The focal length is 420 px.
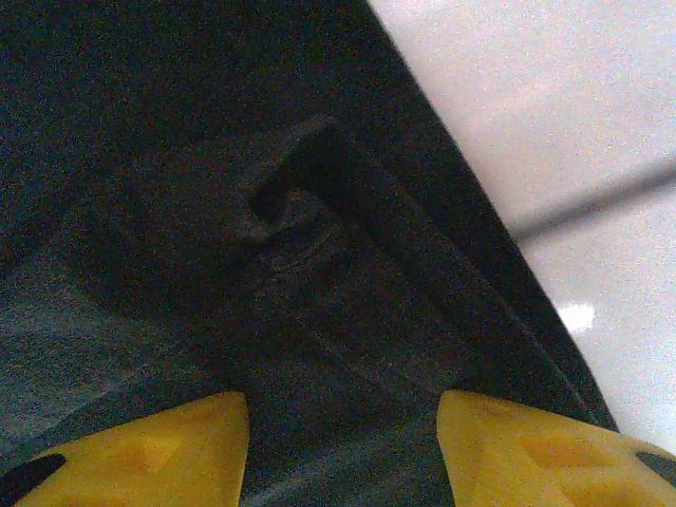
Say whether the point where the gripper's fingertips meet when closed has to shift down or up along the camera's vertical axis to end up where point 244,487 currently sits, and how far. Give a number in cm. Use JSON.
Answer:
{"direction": "down", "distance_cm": 2.3}

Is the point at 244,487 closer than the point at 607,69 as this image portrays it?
No

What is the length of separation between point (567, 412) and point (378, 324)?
0.151 feet

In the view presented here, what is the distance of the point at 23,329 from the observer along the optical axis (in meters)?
0.089

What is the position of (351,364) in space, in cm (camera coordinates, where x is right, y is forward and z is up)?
(0.3, 8.9, -2.3)

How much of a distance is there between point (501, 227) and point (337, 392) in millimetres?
48

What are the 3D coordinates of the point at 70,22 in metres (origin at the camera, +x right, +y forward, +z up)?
(-0.046, 0.071, 0.040)

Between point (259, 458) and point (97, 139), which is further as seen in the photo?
point (259, 458)

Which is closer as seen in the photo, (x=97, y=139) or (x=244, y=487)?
(x=97, y=139)

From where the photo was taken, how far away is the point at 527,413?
75 millimetres

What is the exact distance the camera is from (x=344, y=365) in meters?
0.089

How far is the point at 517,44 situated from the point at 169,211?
0.069 metres

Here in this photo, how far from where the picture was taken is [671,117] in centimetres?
7.1

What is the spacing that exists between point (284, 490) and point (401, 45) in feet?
0.336

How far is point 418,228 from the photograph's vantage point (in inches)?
3.13

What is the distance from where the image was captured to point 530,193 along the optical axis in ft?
0.253

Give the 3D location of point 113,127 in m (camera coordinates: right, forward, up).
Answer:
(-0.041, 0.076, 0.024)

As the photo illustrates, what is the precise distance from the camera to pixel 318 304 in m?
0.085

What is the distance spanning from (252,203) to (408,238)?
0.030m

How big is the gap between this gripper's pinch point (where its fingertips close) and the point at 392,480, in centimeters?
2.4

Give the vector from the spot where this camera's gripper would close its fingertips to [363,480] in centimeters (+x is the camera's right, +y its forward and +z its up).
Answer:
(0.4, 0.9, -2.0)

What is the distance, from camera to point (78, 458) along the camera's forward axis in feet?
0.205

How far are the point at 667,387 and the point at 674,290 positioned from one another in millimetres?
22

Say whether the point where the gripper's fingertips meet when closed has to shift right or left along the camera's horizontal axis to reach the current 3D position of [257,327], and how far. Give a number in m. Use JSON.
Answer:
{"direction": "left", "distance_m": 0.019}

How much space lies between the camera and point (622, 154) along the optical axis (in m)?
0.073
